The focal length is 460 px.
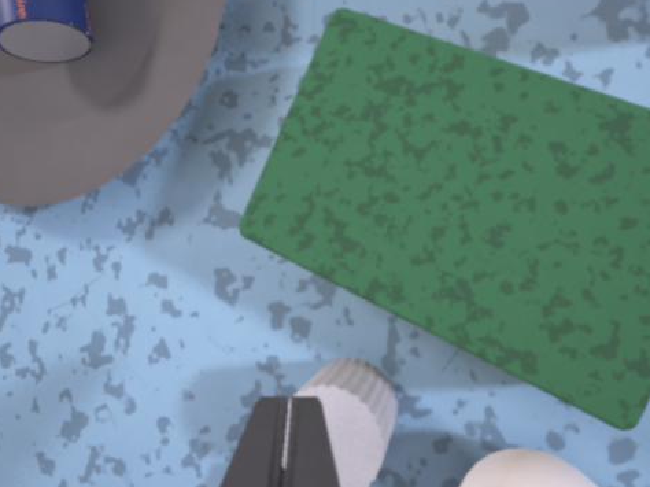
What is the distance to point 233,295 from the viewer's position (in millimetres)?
174

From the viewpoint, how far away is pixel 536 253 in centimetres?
11.1

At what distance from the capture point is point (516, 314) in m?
0.112

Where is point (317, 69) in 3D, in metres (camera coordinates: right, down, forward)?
(-0.002, -0.049, 0.125)

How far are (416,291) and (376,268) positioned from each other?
0.46 inches

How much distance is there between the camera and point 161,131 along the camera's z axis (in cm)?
16.4

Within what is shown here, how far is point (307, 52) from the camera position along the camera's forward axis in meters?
0.166

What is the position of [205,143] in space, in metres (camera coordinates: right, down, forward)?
(-0.047, -0.039, 0.177)

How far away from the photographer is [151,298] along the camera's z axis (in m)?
0.184

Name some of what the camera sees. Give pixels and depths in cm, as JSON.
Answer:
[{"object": "cap", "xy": [354, 419], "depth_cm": 13.1}, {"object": "plate", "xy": [133, 6], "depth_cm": 18.1}, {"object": "sponge", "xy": [502, 209], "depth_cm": 11.3}]

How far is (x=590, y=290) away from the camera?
0.354 ft

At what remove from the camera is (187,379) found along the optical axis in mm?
180
